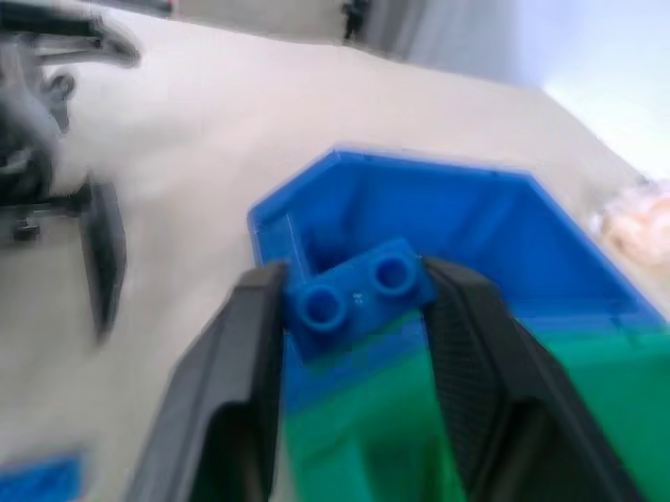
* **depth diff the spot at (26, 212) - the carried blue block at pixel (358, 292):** 77 mm
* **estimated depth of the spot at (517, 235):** 258 mm
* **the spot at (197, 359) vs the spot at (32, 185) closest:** the spot at (197, 359)
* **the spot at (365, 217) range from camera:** 222 mm
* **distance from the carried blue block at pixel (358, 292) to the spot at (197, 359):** 36 mm
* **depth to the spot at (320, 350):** 86 mm
